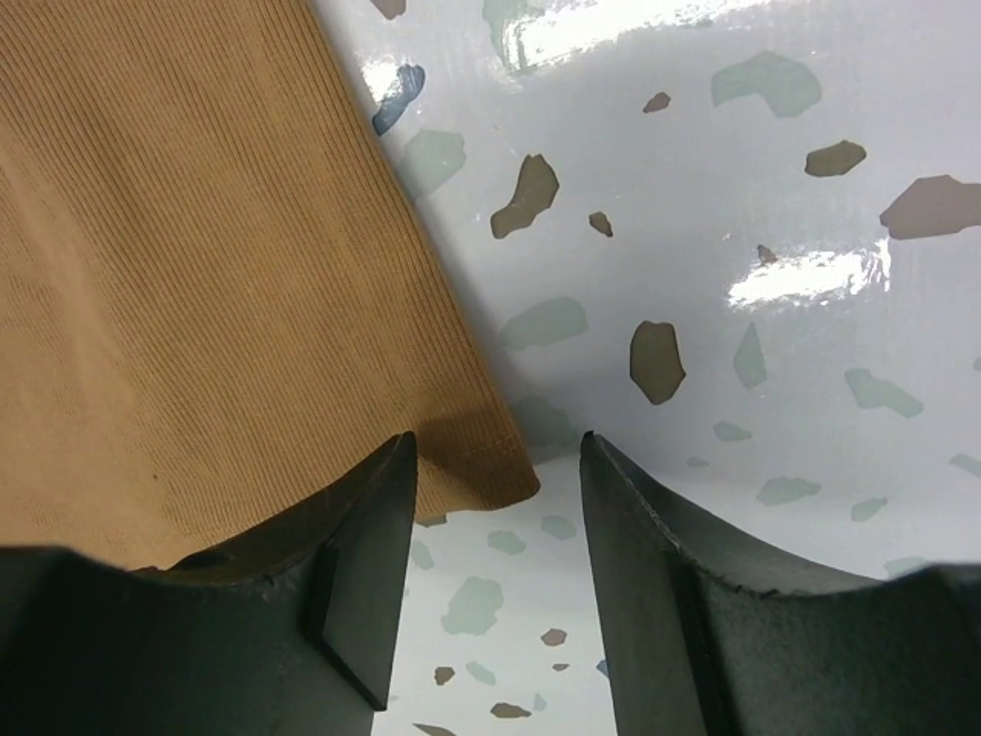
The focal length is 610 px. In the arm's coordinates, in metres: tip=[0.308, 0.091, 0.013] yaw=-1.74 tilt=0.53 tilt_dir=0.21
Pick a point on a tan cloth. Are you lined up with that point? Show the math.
Tan cloth: pixel (230, 315)
Spot straight below the gripper: (499, 445)
Offset right in the image: about -0.068 m
Offset up in the image: about 0.031 m
Image right, in the arm's axes = (cos(yaw), sin(yaw)) = (cos(-1.74), sin(-1.74)) = (-0.168, -0.986)
Image up, in the arm's axes = (-sin(yaw), cos(yaw)) = (0.986, -0.168)
Move = offset right * image right + offset up * image up = -0.068 * (-0.168, -0.986) + 0.031 * (0.986, -0.168) = (0.042, 0.062) m
New position = tip + move = (0.308, 0.091) + (0.042, 0.062) = (0.350, 0.153) m
Distance to move = sqrt(0.042^2 + 0.062^2) = 0.075 m
Lined up (within 0.02 m)? 0.075 >= 0.02, so no
